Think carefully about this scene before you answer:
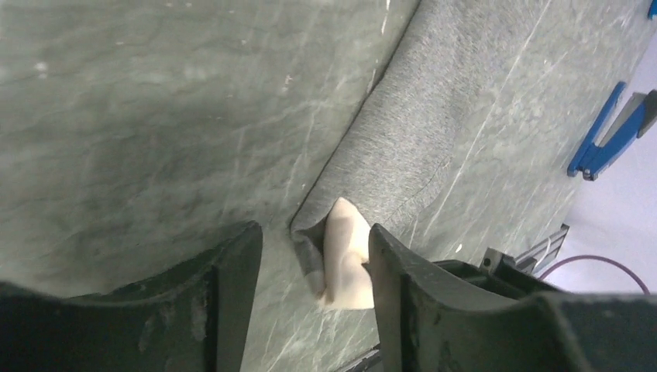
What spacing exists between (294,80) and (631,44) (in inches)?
21.34

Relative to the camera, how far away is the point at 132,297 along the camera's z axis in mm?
68

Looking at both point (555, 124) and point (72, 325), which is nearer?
point (72, 325)

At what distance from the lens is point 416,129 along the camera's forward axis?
0.611 feet

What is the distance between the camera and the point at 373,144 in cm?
17.2

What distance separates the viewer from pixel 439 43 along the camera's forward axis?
17.8cm

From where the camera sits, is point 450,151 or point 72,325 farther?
point 450,151

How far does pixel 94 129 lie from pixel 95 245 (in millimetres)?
40

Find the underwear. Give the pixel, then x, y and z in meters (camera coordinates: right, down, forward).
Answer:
(403, 132), at (0.041, -0.030, 0.180)

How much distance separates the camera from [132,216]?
0.115 m

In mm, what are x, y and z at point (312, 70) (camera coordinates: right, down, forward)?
(-6, -49, 139)

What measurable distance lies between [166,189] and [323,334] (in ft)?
0.509

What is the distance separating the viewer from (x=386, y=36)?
0.159 metres

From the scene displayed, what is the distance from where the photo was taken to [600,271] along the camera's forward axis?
63.5 centimetres

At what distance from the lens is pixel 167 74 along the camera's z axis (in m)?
0.105

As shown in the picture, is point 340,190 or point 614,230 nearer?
point 340,190

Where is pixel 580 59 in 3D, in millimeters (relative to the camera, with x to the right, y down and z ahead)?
(261, -133, 340)
